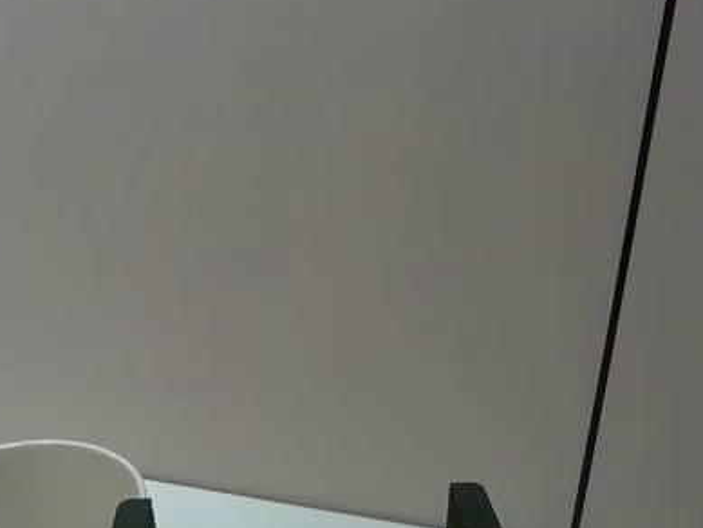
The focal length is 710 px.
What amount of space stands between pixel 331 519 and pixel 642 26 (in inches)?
11.70

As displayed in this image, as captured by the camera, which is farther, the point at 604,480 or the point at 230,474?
the point at 230,474

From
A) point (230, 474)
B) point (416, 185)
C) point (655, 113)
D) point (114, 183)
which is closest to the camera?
point (655, 113)

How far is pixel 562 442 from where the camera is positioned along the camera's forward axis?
1.232ft

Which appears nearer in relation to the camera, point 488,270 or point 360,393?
point 488,270

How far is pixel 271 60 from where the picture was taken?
34.3 centimetres

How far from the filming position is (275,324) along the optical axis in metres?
0.388

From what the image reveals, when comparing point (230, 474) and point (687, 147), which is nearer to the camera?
point (687, 147)

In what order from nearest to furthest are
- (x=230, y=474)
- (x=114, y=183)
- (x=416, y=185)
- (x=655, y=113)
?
(x=655, y=113), (x=416, y=185), (x=114, y=183), (x=230, y=474)

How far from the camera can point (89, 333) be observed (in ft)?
1.368

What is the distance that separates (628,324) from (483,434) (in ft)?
0.308

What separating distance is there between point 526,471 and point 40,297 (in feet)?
0.979

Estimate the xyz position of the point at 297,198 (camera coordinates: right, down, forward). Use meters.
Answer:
(-0.028, -0.033, 0.363)

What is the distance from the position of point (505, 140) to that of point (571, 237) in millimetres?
55

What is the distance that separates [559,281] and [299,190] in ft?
0.438

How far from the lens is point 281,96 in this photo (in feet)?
1.140

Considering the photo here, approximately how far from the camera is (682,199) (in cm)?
32.6

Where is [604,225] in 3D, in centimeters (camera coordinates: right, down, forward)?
(11.4, -1.7, 33.6)

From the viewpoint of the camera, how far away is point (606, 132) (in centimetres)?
32.4

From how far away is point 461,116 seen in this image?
0.334 metres

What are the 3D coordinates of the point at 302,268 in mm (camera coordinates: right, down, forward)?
(-26, 3, 374)

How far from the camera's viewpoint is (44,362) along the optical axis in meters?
0.431

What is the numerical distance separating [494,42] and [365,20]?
5.7cm
